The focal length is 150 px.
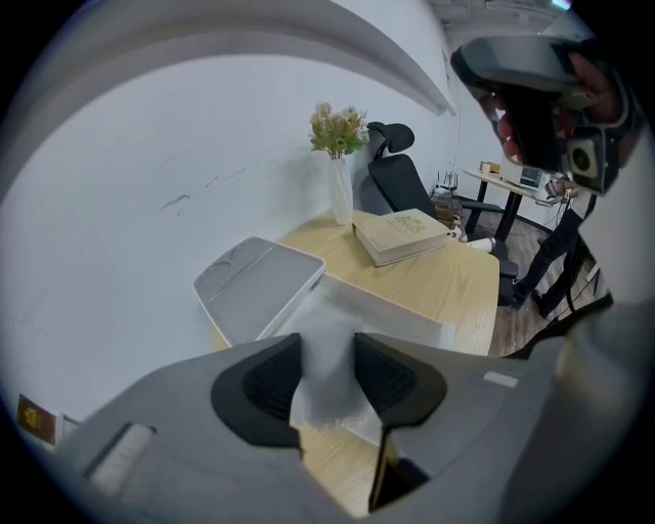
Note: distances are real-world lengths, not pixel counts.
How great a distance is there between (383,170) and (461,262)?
1.792ft

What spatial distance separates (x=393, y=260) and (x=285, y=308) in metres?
0.279

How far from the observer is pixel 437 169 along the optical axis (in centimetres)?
179.9

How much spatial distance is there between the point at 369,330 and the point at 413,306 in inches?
4.07

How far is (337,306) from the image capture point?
0.288 meters

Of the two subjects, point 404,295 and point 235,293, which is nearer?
point 235,293

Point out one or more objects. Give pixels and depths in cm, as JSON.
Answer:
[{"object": "lid", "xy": [255, 292], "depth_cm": 25.6}, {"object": "vase", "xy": [339, 188], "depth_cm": 44.9}, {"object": "table", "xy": [455, 281], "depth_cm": 29.2}, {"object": "box", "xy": [395, 311], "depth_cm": 21.6}, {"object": "chair", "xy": [403, 176], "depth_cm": 75.3}, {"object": "tan book", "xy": [401, 233], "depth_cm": 37.3}]

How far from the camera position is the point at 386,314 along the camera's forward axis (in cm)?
22.9

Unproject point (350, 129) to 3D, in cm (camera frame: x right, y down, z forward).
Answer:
(5.8, -35.5, 34.6)

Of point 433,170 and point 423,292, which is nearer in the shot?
point 423,292

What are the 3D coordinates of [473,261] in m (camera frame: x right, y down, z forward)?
(0.384, 0.005, 0.324)

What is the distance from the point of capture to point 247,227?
452 mm

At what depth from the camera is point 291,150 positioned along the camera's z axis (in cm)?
44.9

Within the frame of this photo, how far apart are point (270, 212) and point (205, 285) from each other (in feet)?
0.997

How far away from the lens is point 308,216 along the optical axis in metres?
0.609

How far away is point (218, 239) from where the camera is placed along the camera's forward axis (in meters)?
0.400

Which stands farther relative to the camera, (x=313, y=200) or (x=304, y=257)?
(x=313, y=200)

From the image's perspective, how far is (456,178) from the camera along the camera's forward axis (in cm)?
203.6
